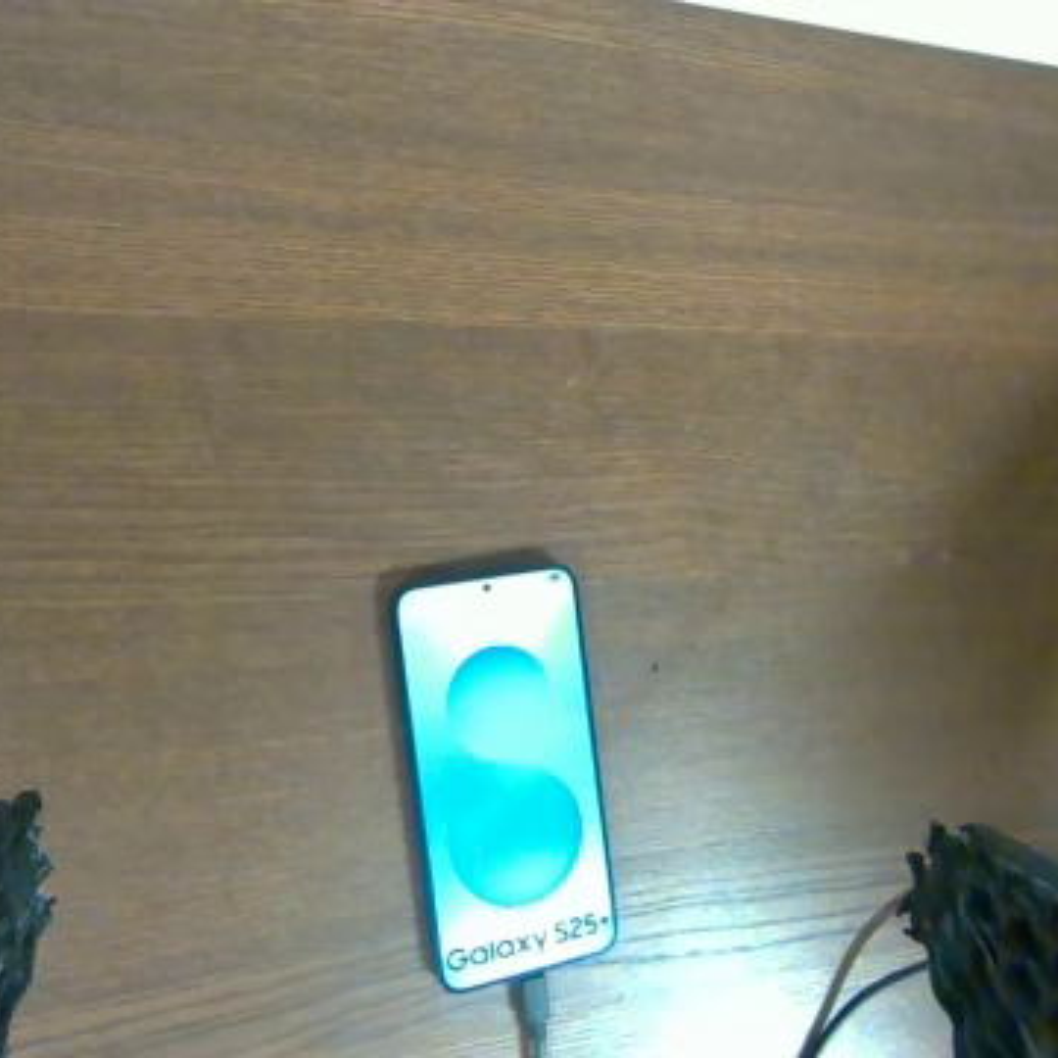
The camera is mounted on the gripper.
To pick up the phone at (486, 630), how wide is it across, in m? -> 0.073
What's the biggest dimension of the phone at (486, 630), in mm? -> 156
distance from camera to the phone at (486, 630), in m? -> 0.371
